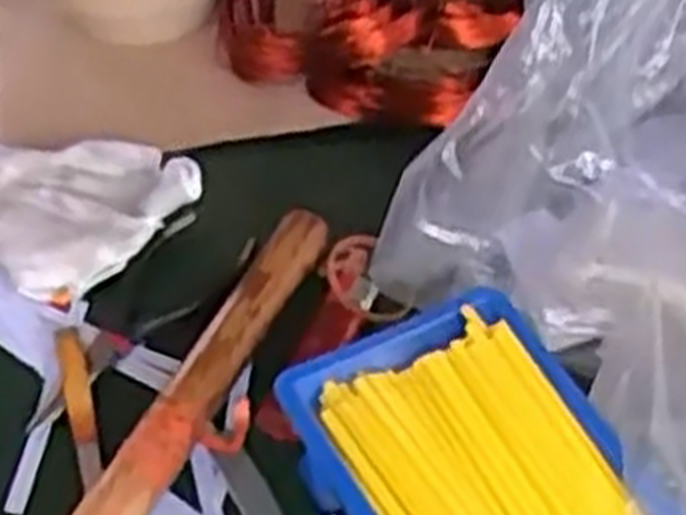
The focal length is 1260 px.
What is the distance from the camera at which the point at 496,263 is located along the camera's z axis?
542mm

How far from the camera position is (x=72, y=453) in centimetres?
51.5

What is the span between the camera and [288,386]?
469 millimetres

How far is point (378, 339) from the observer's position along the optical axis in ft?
1.598

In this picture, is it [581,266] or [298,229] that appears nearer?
[581,266]

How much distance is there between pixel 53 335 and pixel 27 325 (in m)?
0.019

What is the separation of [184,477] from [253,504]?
3.2cm

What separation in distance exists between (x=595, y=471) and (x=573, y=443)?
15 millimetres

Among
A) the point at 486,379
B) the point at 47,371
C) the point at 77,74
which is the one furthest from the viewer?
the point at 77,74

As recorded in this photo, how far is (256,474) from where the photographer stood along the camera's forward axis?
504mm

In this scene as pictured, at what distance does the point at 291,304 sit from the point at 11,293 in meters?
0.126

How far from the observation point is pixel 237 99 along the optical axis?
0.692 metres

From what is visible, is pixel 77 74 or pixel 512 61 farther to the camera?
pixel 77 74

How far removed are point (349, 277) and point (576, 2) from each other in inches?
6.16

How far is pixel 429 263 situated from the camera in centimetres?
54.5

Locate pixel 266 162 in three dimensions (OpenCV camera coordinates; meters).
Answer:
(-0.038, -0.048, 0.648)

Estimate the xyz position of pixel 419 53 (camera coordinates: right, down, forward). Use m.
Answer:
(0.041, -0.108, 0.677)

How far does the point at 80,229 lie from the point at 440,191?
6.69 inches

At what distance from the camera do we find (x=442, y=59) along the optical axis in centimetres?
67.7

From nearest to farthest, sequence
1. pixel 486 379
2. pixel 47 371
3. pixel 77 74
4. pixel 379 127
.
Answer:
pixel 486 379, pixel 47 371, pixel 379 127, pixel 77 74

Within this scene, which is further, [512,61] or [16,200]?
[16,200]

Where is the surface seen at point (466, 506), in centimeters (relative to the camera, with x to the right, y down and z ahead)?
(4.2, 8.5, 42.7)

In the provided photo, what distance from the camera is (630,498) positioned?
41.6cm
